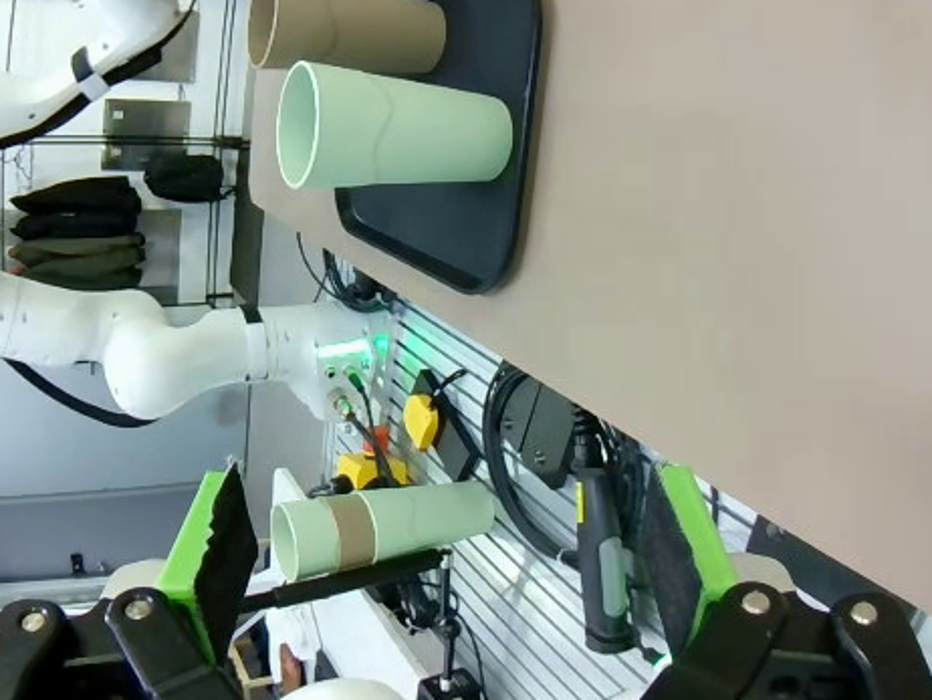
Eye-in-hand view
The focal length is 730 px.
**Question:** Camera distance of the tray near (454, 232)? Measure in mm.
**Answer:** 611 millimetres

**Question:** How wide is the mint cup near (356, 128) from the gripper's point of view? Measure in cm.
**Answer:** 7.1 centimetres

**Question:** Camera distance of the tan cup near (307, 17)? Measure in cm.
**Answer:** 54.1 centimetres

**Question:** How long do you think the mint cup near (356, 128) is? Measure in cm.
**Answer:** 17.3 centimetres

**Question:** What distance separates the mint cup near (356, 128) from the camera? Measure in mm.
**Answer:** 460 millimetres

